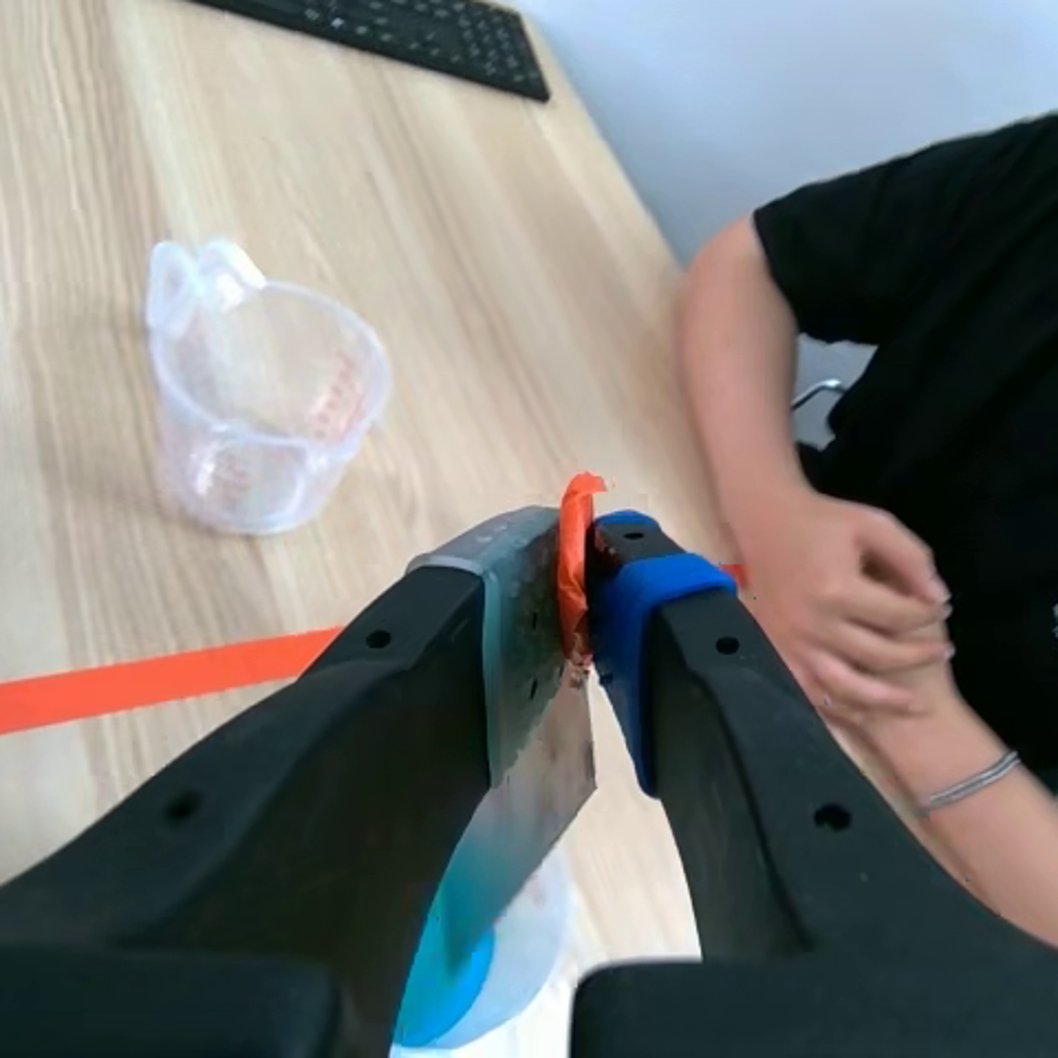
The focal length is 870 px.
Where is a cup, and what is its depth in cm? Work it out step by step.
Pixel: (274, 375)
Opposite edges: (265, 278), (275, 532)
Size in the image = √((275 - 265)² + (532 - 278)²) = 254 px
Real size ≈ 11.2 cm
Distance from the camera = focal length × real size / size in the image = 870 × 11.2 / 254 = 38.4 cm
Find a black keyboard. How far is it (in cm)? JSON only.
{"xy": [463, 38], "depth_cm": 74.2}
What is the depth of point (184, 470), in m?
0.363
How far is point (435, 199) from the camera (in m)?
0.620
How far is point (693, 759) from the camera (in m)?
0.087
